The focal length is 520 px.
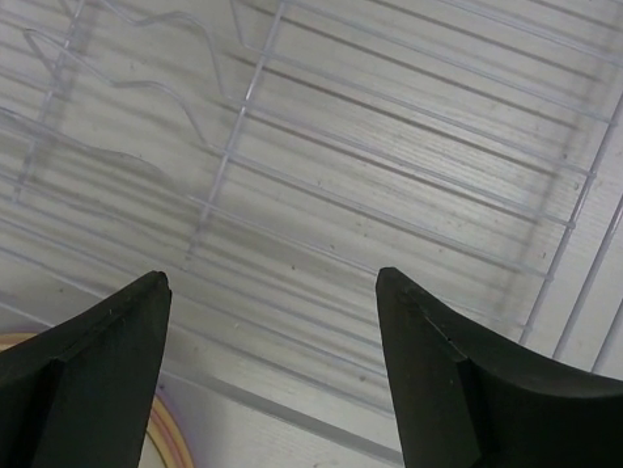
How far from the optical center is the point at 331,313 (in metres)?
0.32

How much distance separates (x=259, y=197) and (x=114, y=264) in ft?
0.33

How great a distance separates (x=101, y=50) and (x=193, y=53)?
57 mm

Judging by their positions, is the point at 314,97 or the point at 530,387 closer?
the point at 530,387

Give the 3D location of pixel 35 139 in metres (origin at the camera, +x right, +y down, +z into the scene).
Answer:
(-0.171, -0.058, 0.310)

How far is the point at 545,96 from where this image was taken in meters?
0.30

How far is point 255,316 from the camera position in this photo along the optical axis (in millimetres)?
317

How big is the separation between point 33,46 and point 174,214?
136 mm

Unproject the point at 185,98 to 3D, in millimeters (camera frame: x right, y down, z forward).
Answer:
(-76, -81, 307)

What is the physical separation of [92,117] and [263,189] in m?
0.12

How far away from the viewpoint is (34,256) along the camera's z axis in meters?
0.32

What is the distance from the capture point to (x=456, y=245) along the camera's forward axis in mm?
310

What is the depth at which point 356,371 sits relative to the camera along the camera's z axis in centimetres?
31.8

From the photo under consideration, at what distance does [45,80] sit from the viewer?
309mm

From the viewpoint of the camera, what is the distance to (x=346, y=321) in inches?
12.43

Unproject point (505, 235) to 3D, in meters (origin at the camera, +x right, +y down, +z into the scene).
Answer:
(0.114, 0.001, 0.309)

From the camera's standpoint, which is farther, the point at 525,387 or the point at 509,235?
the point at 509,235

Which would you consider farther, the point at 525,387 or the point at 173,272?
the point at 173,272

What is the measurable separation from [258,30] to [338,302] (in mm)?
169

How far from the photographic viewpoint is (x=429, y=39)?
29.9cm

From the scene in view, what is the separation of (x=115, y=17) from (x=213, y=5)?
2.40 inches
